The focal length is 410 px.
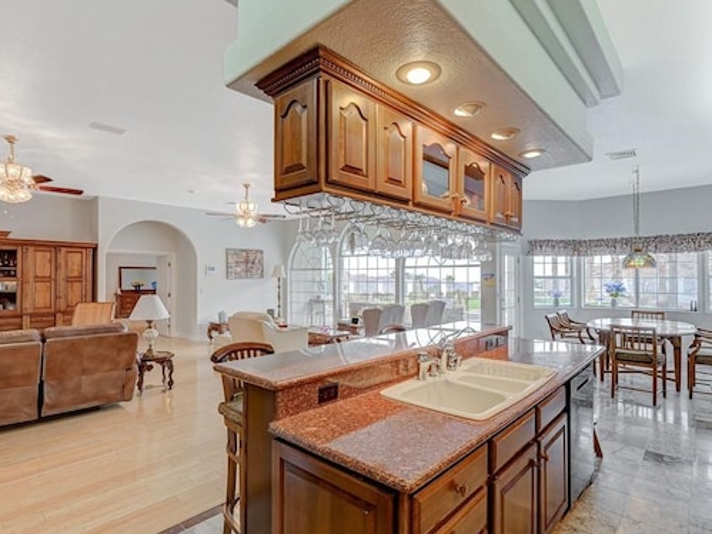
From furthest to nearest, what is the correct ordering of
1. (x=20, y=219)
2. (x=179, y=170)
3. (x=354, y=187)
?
(x=20, y=219) → (x=179, y=170) → (x=354, y=187)

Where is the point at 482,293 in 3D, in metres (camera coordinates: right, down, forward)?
(2.32, 0.49, 7.48)

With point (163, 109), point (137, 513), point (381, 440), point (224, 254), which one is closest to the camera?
point (381, 440)

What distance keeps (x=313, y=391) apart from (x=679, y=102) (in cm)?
370

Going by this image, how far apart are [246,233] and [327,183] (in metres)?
8.49

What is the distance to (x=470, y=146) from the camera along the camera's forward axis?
2580mm

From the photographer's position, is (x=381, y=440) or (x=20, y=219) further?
(x=20, y=219)

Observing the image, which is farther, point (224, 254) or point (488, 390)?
point (224, 254)

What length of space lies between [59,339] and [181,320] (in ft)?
18.1

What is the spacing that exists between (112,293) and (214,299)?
4.48 m

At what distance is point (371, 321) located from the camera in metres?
6.57

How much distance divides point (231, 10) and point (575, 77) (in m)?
2.05

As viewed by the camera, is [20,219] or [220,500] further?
[20,219]

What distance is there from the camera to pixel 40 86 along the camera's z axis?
3215 mm

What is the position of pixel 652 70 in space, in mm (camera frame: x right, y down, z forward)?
(2045, -1347, 2832)

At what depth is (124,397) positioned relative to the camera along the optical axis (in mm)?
4483

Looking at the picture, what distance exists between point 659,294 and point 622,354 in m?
3.10

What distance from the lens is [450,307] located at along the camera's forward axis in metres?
8.10

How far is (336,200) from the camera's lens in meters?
1.84

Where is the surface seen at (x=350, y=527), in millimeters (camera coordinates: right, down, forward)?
(-17, 812, 1269)

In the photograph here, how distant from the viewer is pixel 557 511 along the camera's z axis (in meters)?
2.22

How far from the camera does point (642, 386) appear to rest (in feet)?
17.1

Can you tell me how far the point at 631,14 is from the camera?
7.44 ft
